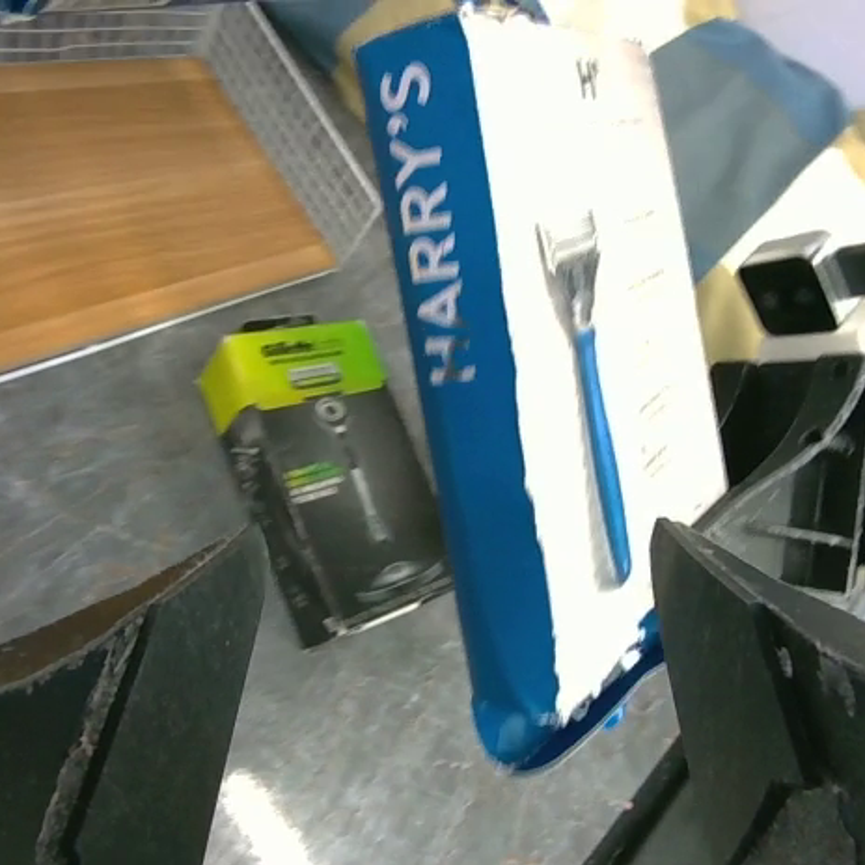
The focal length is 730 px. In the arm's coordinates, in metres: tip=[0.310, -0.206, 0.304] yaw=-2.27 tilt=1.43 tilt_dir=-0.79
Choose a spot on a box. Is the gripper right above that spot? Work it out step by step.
Box: at (332, 480)
Where the gripper would land: (159, 734)
Offset right in the image ≈ 0.058 m
Offset up in the image ≈ 0.136 m
Image right, in the arm's axes = (cos(yaw), sin(yaw)) = (cos(-2.27), sin(-2.27)) = (-0.644, -0.765)
Image up, in the arm's axes = (-sin(yaw), cos(yaw)) = (0.765, -0.644)
Move = offset right × image right + offset up × image up = 0.058 × (-0.644, -0.765) + 0.136 × (0.765, -0.644) = (0.067, -0.132) m
Target = tip + move = (0.310, -0.206) + (0.067, -0.132) = (0.377, -0.338) m
Distance to move = √(0.067² + (-0.132)²) = 0.148 m
Lined up (within 0.02 m)? 0.148 ≥ 0.02, so no
